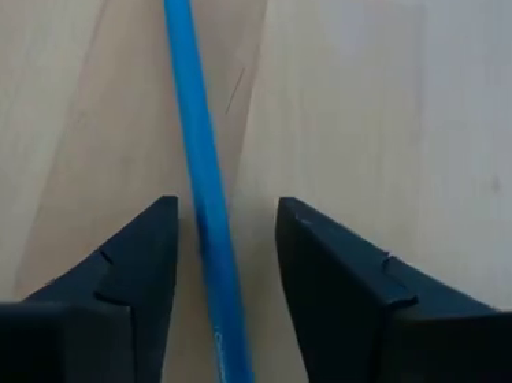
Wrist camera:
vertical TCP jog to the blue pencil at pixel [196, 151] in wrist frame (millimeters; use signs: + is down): -17
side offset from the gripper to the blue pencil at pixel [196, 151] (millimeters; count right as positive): -9
